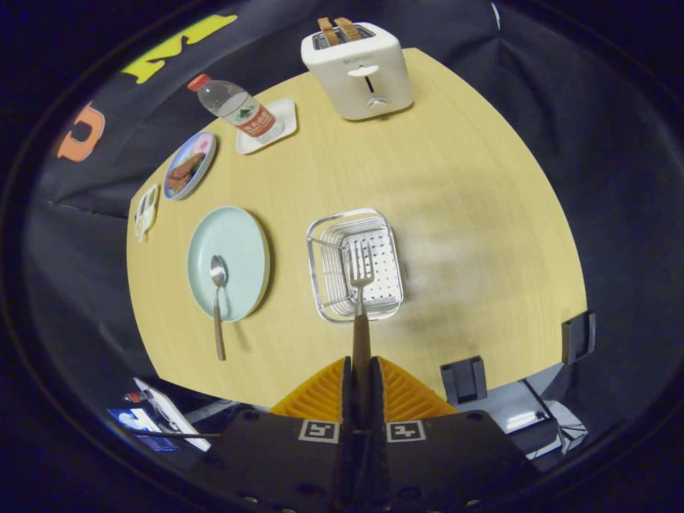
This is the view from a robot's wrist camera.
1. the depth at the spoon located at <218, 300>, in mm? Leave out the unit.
334
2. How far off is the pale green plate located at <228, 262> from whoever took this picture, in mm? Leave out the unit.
358
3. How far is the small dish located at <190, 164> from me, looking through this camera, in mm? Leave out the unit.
410
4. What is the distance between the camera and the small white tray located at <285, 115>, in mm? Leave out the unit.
360
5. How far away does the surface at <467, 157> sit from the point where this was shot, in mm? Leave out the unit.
249
